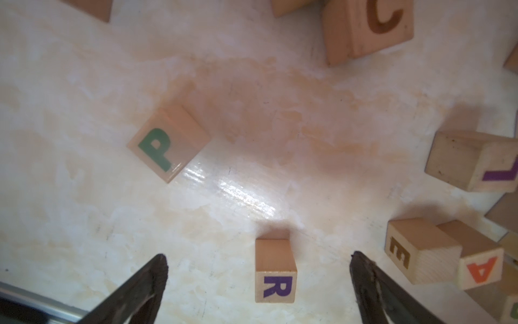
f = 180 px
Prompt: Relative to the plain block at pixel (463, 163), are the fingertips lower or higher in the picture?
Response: Lower.

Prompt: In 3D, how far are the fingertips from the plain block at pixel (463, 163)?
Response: 0.138 metres.

